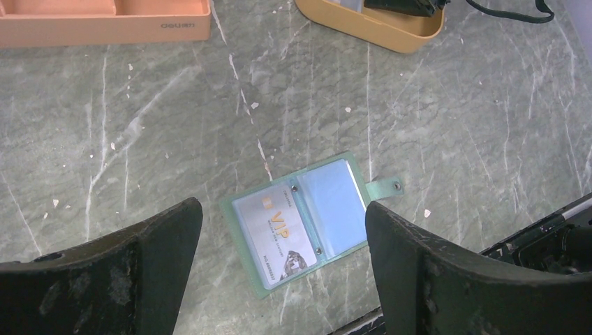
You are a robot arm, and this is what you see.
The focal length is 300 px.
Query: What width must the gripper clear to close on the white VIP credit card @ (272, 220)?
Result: 0.056m.
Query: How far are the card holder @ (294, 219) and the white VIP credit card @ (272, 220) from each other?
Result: 0.024m.
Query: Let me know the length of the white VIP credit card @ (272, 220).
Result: 0.089m.
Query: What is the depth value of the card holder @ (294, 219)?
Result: 0.311m.
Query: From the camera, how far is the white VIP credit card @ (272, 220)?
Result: 0.303m.
